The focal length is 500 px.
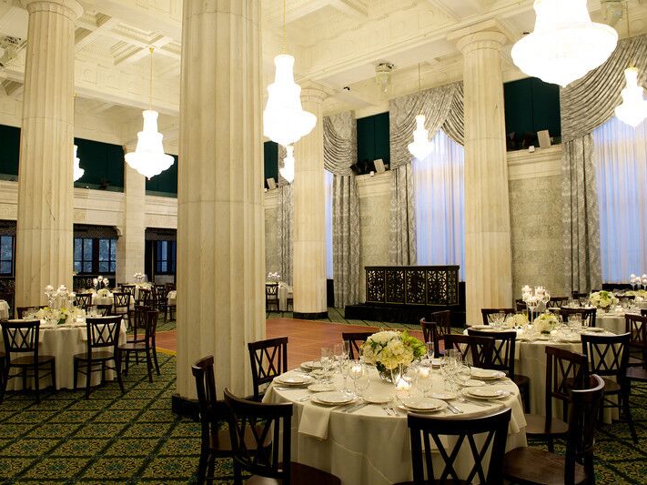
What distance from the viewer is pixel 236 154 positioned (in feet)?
16.6

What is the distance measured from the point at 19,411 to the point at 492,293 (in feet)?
26.1

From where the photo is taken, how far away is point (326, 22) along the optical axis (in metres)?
12.4

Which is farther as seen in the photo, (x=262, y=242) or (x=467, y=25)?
(x=467, y=25)

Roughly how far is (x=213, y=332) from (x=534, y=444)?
3110mm

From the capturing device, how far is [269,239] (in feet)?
61.8

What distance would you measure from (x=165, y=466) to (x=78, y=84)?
12240 millimetres

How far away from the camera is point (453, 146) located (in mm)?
13950

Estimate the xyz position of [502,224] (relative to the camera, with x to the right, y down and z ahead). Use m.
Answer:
(3.52, -0.36, 9.81)

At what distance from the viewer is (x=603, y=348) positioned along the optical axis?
5278 millimetres

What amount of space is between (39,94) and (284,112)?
408 cm

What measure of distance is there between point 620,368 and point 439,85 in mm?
11092

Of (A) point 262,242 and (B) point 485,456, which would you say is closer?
(B) point 485,456

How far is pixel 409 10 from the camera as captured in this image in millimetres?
10953

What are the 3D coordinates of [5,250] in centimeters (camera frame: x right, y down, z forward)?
(-1072, 27, 1654)

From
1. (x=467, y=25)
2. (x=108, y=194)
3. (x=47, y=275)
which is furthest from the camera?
(x=108, y=194)

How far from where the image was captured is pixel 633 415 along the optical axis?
199 inches

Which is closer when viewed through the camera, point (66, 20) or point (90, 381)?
point (90, 381)

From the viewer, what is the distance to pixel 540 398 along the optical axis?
493 cm

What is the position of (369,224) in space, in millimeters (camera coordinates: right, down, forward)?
(1482, -584, 15916)

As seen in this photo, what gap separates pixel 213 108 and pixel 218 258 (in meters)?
1.54

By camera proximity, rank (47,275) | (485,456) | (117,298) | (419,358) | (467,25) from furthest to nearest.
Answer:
(117,298)
(467,25)
(47,275)
(419,358)
(485,456)

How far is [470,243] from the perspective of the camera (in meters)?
9.97
